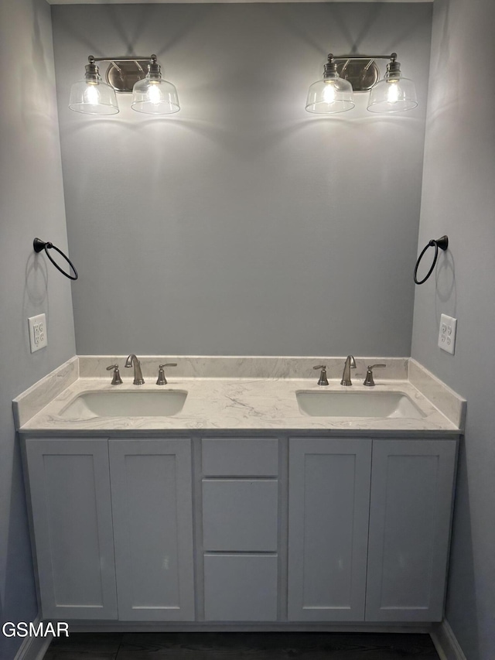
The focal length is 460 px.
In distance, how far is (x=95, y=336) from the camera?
6.96 ft

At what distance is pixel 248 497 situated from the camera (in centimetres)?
165

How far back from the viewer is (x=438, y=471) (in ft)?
5.34

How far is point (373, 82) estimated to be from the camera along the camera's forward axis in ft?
6.21

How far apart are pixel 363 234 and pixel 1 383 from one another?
1.53 m

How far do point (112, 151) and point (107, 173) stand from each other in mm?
96

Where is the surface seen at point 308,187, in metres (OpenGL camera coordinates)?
(0.26, 0.61, -1.99)

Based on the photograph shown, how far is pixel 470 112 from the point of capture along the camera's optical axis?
4.97ft

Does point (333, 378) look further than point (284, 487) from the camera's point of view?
Yes

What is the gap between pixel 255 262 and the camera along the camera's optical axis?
2051 millimetres

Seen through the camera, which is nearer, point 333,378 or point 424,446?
point 424,446

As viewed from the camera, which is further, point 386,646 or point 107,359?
point 107,359

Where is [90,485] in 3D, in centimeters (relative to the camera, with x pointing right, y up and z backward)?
(-56, -55, -165)

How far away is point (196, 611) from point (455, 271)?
1.57 m

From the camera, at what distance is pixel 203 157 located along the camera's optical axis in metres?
1.98

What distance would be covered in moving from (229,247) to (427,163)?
894 millimetres

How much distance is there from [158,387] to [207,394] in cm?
25

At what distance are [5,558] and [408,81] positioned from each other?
221 cm

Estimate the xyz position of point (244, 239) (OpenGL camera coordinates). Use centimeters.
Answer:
(-1, 40, -203)

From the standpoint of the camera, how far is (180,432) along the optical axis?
63.3 inches

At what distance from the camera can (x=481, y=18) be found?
1.44m
